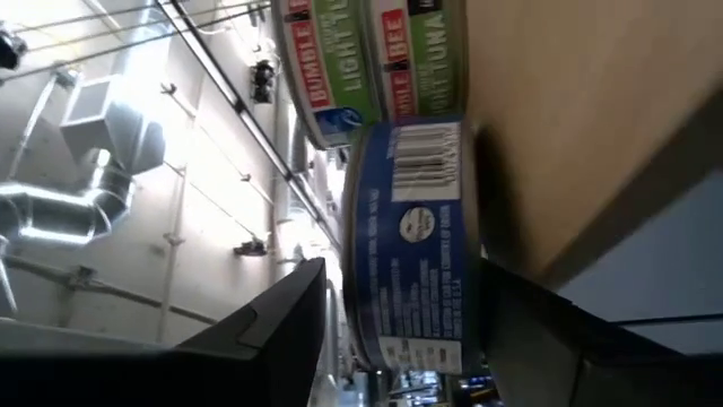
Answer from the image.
Which of these is closer to the viewer: the spot at (109, 139) or the spot at (371, 223)?
the spot at (371, 223)
Camera distance of the lid at (351, 282)? Answer in inches.
3.9 inches
Find the depth of the spot at (460, 132). Answer in inches.
4.1 inches
How far from the camera would you say the blue-labelled can at (412, 249) is? Answer in inches.
3.7 inches
